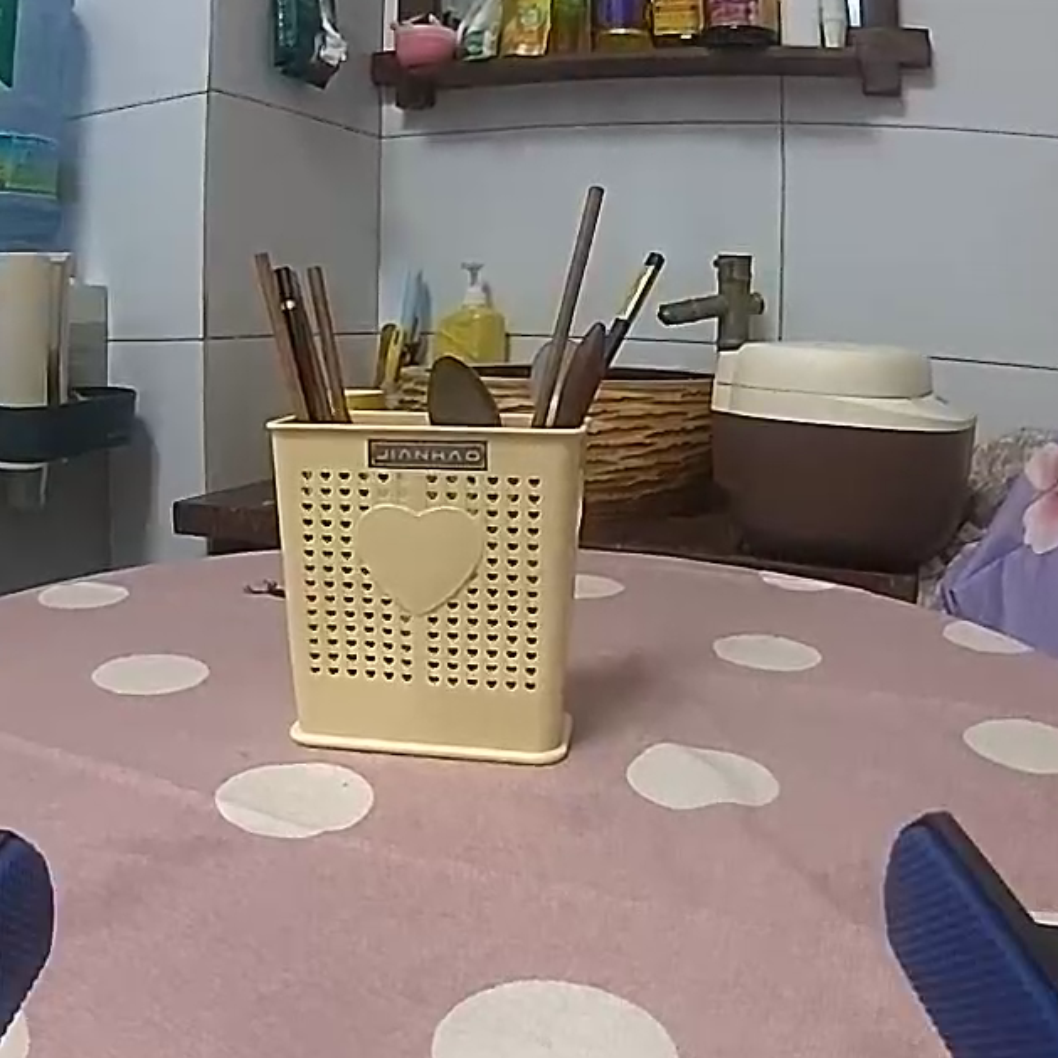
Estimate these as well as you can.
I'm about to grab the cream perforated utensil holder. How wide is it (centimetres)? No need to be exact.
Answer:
~13 centimetres.
